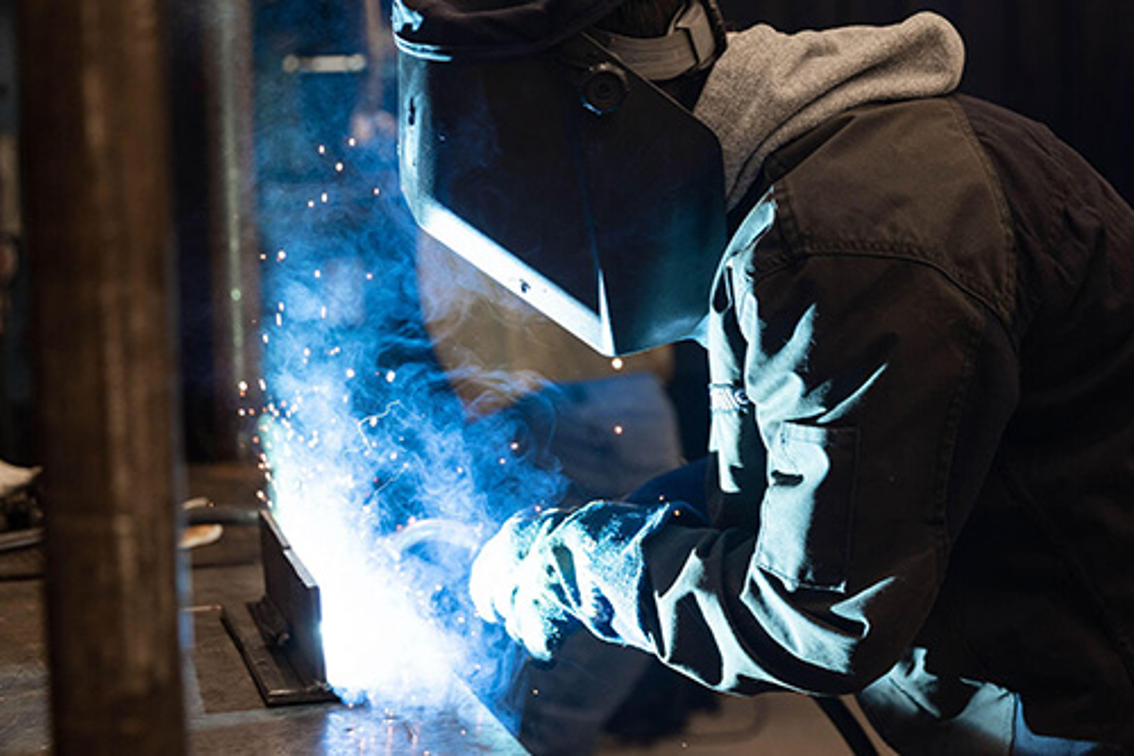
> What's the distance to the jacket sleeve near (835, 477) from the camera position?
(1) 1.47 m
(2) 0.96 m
(1) 1.47 m
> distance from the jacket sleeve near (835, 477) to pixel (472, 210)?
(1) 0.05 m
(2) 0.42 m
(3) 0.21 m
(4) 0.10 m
(2) 0.42 m
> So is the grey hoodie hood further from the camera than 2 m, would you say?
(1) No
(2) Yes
(1) No
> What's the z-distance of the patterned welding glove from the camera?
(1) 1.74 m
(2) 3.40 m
(1) 1.74 m
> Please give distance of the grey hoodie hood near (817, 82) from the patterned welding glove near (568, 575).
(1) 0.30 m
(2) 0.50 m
(2) 0.50 m
